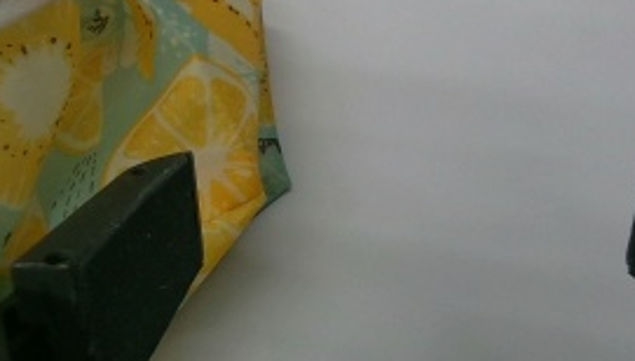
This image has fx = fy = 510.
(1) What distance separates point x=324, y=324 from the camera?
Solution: Approximately 13.8 centimetres.
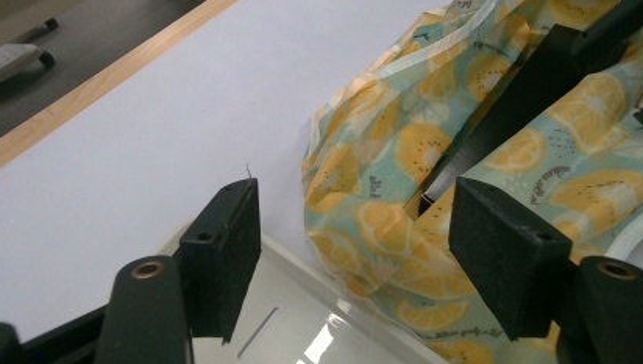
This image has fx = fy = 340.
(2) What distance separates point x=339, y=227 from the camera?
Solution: Approximately 15.5 centimetres.
